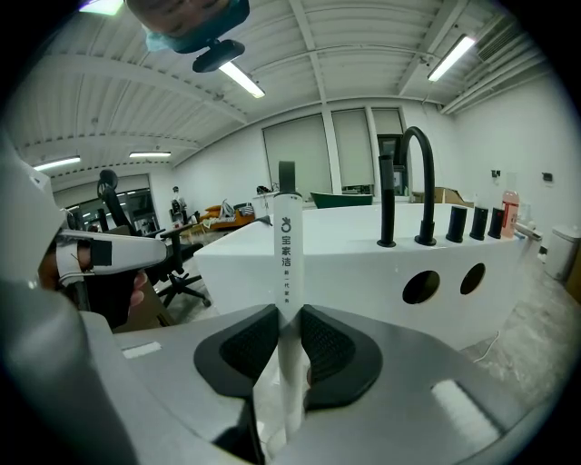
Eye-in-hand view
true distance the spot at pixel (306, 171) to the bathtub near (349, 273) (cm) = 310
true distance the spot at pixel (361, 187) to the spot at pixel (325, 123) (cm) = 160
true distance the spot at pixel (314, 259) to the spot at pixel (207, 161) (cm) = 462
true distance the spot at pixel (236, 116) to the spot at pixel (175, 227) (cm) = 268
closest to lens, the bathtub near (349, 273) or the spot at pixel (325, 123) = bathtub near (349, 273)
